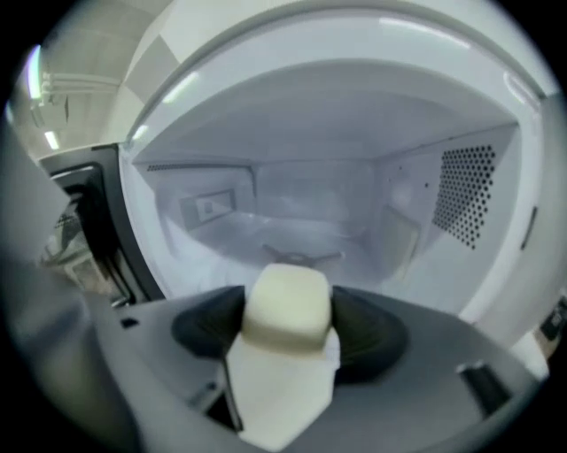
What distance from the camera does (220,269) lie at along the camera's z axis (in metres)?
0.21

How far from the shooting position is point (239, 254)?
0.811ft

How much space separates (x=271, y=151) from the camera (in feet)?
0.75

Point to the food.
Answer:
(288, 302)

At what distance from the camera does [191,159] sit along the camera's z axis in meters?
0.15

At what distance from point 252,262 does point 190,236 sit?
0.377ft

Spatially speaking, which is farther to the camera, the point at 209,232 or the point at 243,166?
the point at 243,166

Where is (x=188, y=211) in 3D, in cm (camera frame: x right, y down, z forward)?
(-15.9, -2.0, 19.1)

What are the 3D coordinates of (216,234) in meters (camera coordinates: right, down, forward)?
(-0.137, 0.020, 0.250)

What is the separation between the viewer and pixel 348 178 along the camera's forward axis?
0.26 meters

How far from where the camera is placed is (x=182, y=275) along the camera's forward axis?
0.540ft

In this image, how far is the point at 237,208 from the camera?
30.7cm

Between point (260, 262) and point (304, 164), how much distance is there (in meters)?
0.22

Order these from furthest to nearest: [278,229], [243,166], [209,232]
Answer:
[278,229]
[243,166]
[209,232]

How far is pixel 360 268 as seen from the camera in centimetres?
19.8

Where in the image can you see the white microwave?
(354, 190)

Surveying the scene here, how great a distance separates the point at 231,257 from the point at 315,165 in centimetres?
25.2

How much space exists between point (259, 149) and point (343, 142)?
0.14 m

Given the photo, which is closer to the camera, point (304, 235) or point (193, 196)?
point (193, 196)
